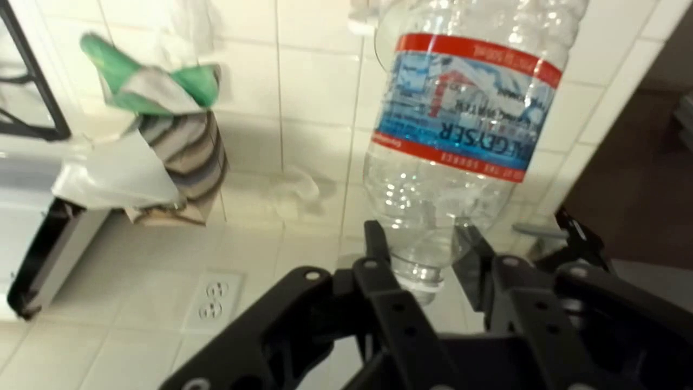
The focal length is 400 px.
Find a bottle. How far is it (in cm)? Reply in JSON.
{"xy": [482, 49], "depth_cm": 12.3}
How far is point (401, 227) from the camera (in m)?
0.149
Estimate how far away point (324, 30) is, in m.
0.504
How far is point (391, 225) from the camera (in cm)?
15.2
